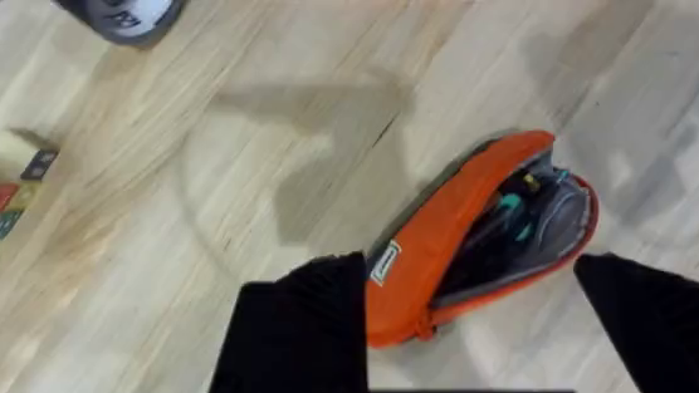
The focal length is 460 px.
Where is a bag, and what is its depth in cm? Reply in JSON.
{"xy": [502, 225], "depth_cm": 39.6}
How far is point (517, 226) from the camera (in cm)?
40.0
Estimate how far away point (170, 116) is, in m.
0.395
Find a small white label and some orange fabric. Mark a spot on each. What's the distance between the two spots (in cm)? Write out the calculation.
Small white label: at (387, 259), depth ≈ 38.4 cm
Orange fabric: at (429, 237), depth ≈ 34.7 cm
Gap in the image plane ≈ 3.5 cm
Depth gap = 38.4 − 34.7 = 3.7 cm
Distance = √(gap in the image plane² + depth gap²) = √(3.5² + 3.7²) = 5.1 cm
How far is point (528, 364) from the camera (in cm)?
45.5
